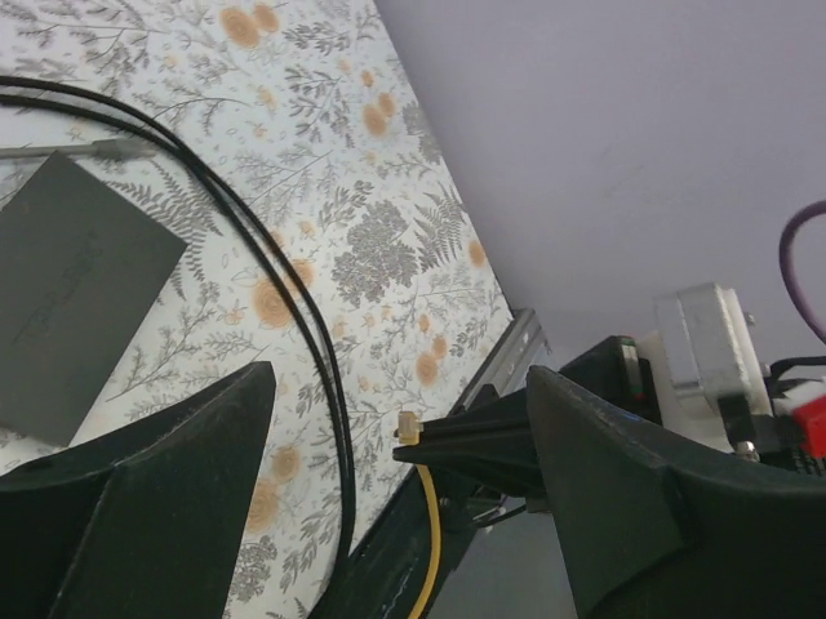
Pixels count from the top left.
I need to center on the dark grey box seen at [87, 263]. Shift left or right?
Options: left | right
left
For alignment with the floral cloth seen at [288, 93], would you move the gripper left or right?
Options: left | right
left
The floral cloth — how far ahead of the fingertips along the approach axis?
Options: 11 cm | 41 cm | 26 cm | 17 cm
41 cm
how far in front of the tool tip is the dark grey box, along the approach
Options: 15 cm | 8 cm
15 cm
